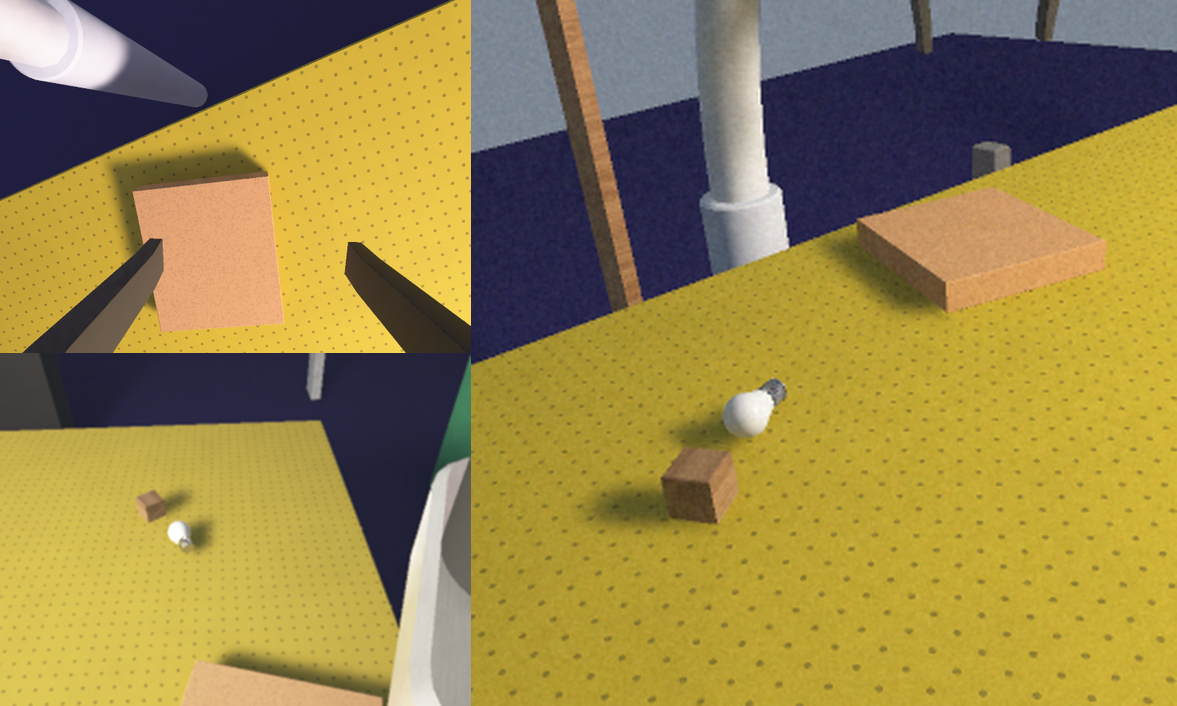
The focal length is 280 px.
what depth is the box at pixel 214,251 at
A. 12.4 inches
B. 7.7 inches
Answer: A
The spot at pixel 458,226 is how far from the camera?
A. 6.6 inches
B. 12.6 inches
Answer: B
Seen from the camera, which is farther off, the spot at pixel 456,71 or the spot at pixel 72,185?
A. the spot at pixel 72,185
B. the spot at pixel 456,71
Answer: A
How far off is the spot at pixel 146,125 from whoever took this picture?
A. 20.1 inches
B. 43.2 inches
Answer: B
